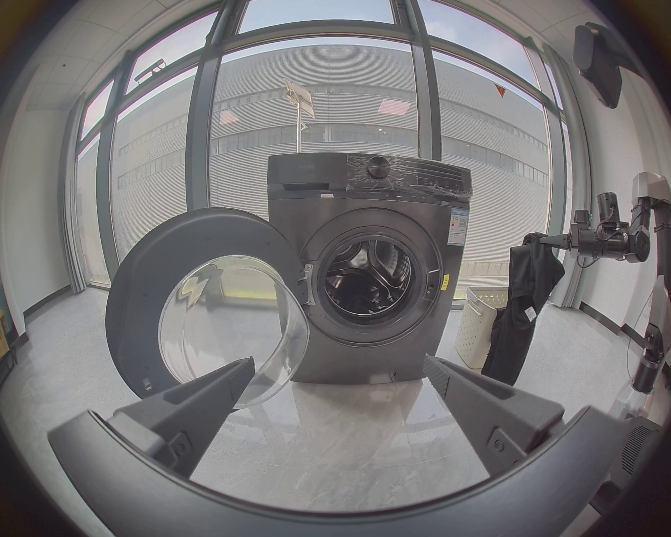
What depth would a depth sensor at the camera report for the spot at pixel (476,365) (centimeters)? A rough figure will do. 68
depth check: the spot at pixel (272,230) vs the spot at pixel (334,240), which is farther spot at pixel (334,240)
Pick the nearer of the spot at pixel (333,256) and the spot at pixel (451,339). spot at pixel (333,256)
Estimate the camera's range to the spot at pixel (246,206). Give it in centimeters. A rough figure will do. 110
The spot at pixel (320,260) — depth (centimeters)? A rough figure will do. 52
